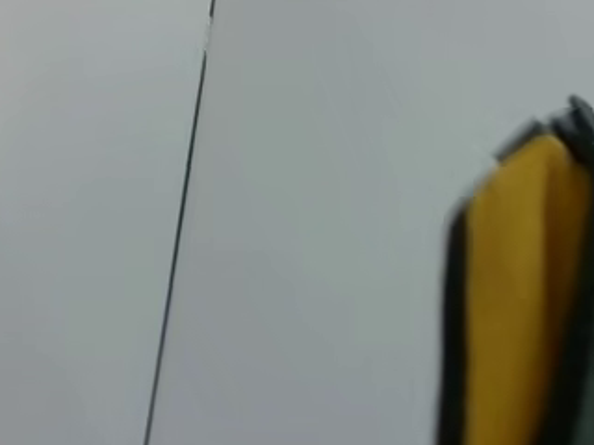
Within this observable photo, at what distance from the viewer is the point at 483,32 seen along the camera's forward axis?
3.610 ft

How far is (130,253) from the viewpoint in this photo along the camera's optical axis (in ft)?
3.128

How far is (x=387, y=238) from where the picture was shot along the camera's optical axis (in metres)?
1.019

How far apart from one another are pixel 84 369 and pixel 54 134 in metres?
0.183

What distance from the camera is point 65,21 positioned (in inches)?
34.62

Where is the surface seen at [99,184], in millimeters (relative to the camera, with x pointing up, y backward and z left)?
(31, -910, 159)

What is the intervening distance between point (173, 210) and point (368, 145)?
0.630 ft

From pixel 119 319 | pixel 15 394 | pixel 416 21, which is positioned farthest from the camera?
pixel 416 21

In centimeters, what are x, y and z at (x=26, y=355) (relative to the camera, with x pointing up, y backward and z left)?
(-9.5, -80.3, 19.3)

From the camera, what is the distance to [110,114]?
3.073 ft

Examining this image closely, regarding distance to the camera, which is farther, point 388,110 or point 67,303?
point 388,110

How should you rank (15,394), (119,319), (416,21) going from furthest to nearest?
(416,21)
(119,319)
(15,394)

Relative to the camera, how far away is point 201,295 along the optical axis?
100.9 cm

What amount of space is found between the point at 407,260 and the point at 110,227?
0.267m

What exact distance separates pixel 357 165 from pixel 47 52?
0.324m

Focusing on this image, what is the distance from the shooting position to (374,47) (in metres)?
1.105

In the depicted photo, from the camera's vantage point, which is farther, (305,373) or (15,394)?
(305,373)

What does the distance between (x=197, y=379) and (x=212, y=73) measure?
31.1 cm

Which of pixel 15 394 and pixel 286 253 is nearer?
pixel 15 394

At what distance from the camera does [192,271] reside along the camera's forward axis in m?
1.019

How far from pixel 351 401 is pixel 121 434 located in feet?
0.641

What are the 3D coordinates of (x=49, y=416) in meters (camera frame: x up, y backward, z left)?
(-0.142, -0.824, 0.182)

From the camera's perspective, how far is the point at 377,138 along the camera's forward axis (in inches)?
41.84
